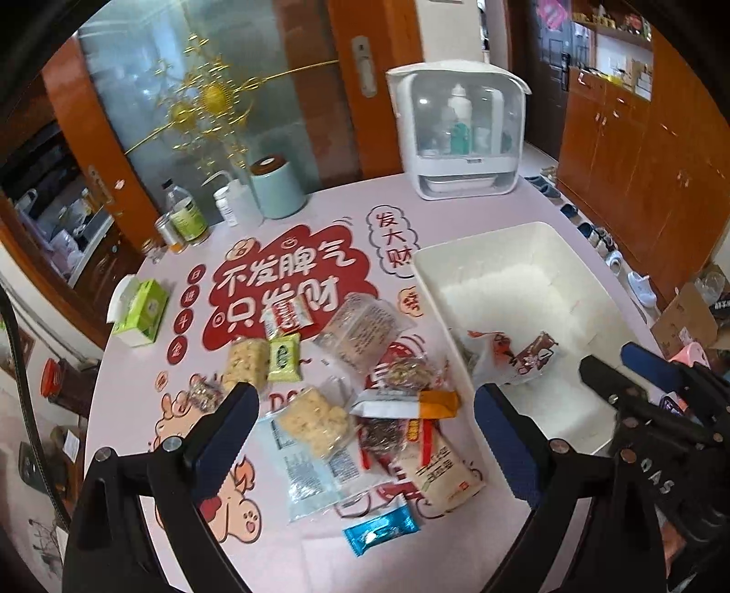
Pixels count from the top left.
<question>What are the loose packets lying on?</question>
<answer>A pale pink tablecloth with cartoons and Chinese writing</answer>
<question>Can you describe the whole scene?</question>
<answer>Black robot arms or grippers reach in from the near side over a table strewn with wrapped food packets, beside a cream-coloured tub that has a few packets in it. Bottles, a teal container, a green tissue box and a clear-fronted white case stand toward the back of the table. Behind it are wood-framed glass doors with a gold decoration, and wooden cabinets with shoes on the floor beside them.</answer>
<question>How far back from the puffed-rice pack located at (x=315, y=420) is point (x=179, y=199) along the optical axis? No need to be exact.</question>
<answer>267 millimeters.</answer>
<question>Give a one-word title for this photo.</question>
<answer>Snacks</answer>
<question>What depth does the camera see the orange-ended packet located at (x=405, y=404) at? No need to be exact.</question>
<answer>299 millimeters.</answer>
